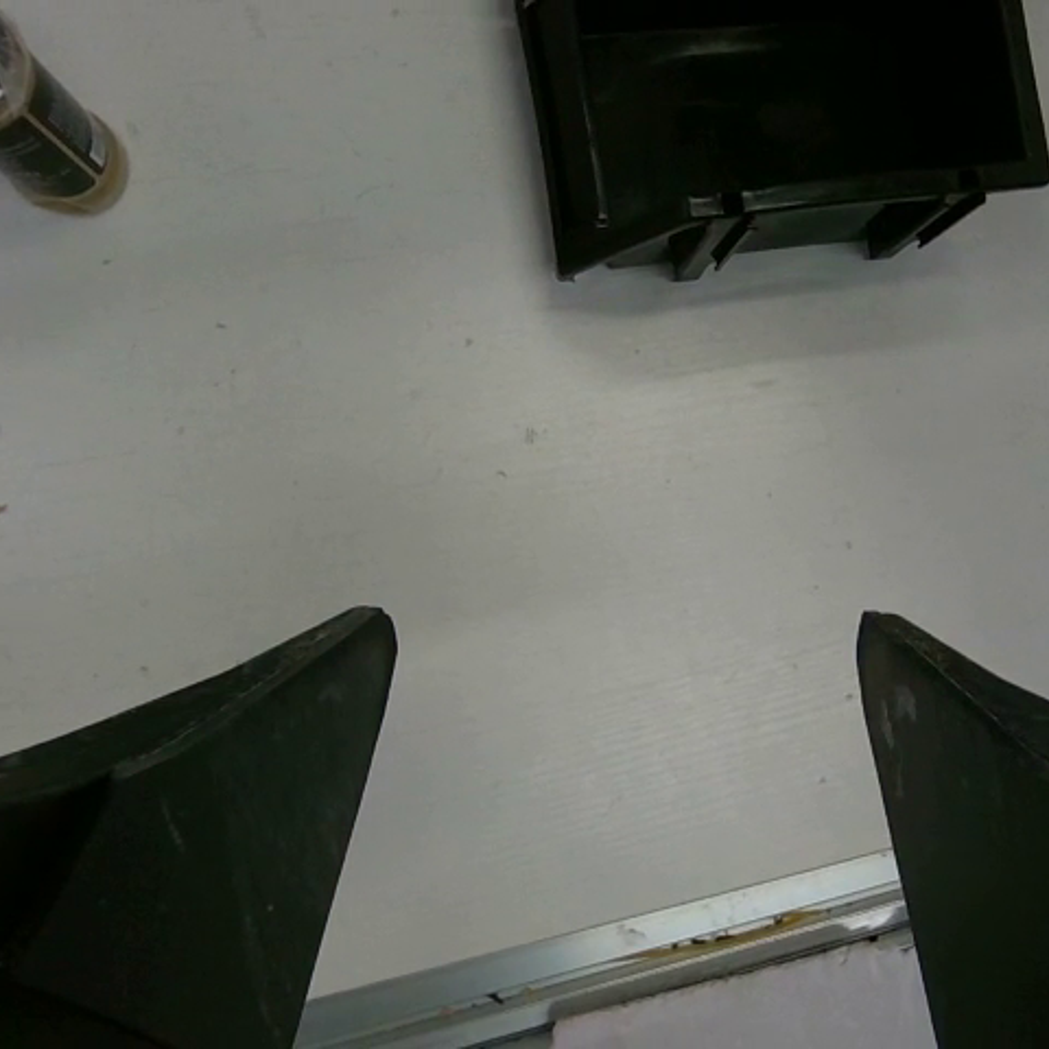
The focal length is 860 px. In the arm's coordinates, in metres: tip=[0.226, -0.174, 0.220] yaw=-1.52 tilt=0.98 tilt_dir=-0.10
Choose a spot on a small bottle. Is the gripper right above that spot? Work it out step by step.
Small bottle: pixel (29, 130)
Spot straight below the gripper: (533, 613)
Error right in the image: about -0.166 m
Error up in the image: about 0.154 m
Image right, in the arm's axes = (cos(yaw), sin(yaw)) = (cos(-1.52), sin(-1.52)) = (0.051, -0.999)
Image up, in the arm's axes = (-sin(yaw), cos(yaw)) = (0.999, 0.051)
Move = error right * image right + error up * image up = -0.166 * (0.051, -0.999) + 0.154 * (0.999, 0.051) = (0.145, 0.174) m
New position = tip + move = (0.226, -0.174) + (0.145, 0.174) = (0.371, 0.000) m
Distance to move = sqrt(0.145^2 + 0.174^2) = 0.226 m
Lined up (within 0.02 m)? 0.226 >= 0.02, so no
